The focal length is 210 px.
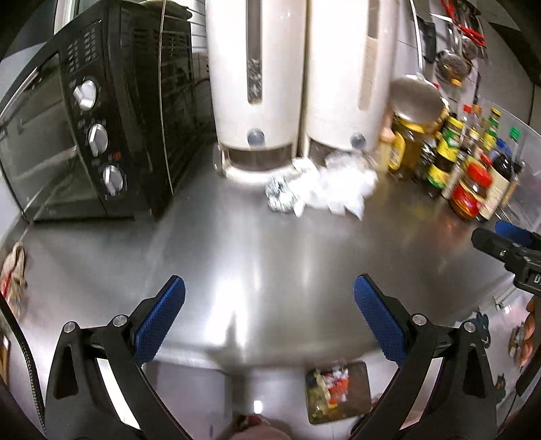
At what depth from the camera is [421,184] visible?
396 millimetres

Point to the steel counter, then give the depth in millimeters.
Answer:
[256,257], 259 millimeters

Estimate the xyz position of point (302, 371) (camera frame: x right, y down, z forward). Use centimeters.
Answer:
(3.0, 14.3, 15.6)

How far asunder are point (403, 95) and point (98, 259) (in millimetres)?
601

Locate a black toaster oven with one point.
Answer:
[91, 128]

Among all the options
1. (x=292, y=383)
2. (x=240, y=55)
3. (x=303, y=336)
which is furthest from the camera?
(x=240, y=55)

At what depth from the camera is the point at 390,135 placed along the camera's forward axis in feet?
1.210

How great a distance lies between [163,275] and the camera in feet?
0.759

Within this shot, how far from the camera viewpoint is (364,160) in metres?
0.330

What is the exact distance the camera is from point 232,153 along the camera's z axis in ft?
1.188

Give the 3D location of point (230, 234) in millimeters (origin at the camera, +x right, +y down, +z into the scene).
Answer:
(-57, 22, 288)

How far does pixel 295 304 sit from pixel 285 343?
4.6 centimetres

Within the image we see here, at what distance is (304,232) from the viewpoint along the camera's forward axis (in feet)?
0.958

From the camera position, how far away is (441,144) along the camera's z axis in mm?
302

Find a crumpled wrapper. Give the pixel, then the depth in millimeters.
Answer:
[280, 194], 310 millimeters

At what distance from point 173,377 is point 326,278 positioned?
0.206 metres

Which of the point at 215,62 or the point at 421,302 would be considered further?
the point at 215,62

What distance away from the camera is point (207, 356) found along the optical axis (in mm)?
164

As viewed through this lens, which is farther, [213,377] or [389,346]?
[213,377]

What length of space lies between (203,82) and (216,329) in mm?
574
